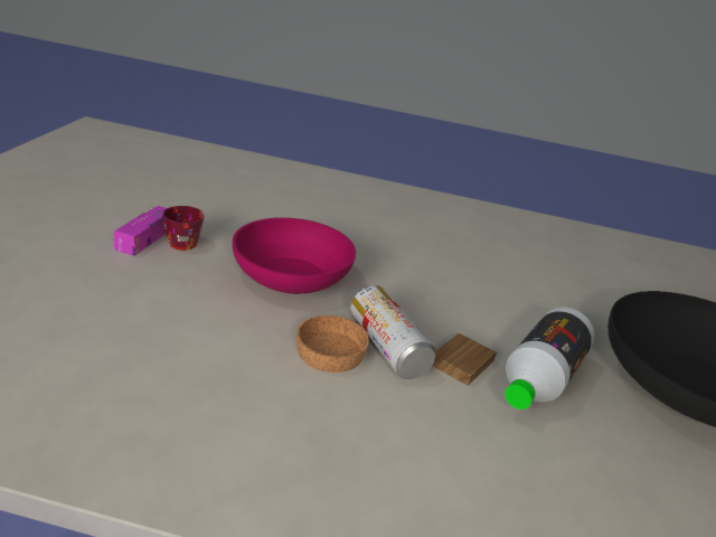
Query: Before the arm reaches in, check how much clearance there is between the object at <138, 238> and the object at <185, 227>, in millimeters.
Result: 9
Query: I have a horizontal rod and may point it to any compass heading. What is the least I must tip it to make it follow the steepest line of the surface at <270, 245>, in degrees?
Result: 44
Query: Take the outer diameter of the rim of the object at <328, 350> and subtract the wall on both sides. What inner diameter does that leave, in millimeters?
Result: 81
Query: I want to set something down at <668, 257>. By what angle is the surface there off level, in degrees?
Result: 0
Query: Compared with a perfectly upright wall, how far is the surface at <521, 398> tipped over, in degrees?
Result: 0
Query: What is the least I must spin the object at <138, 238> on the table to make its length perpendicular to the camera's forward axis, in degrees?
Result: 73
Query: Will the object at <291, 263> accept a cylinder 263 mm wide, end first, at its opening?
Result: No
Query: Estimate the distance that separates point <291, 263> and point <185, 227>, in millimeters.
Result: 159
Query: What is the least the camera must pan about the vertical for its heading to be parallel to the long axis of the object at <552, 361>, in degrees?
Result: 29
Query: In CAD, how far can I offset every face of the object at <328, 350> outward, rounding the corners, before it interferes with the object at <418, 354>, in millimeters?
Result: 5
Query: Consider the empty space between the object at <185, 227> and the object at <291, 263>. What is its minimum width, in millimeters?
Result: 60
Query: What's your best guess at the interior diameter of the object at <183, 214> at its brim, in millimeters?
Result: 54
